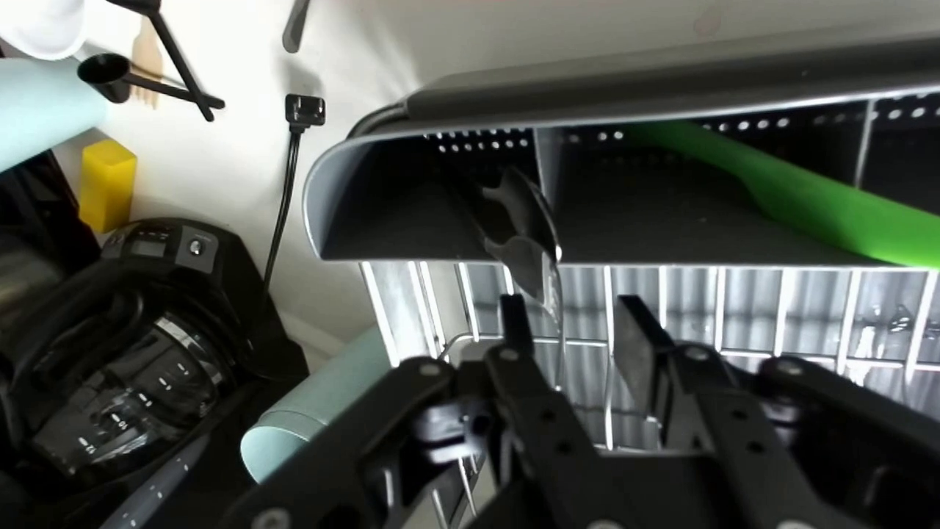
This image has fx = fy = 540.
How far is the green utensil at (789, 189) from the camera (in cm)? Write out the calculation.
Actual size ≈ 1.9 cm
Edges: (778, 220), (798, 166)
Size in pixels = √((798 - 778)² + (220 - 166)²) = 58 px
Depth = focal length × actual size / size in pixels = 540 × 1.9 / 58 = 17.7 cm
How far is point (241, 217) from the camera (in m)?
0.455
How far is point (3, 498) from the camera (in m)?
0.340
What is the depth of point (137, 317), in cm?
42.9
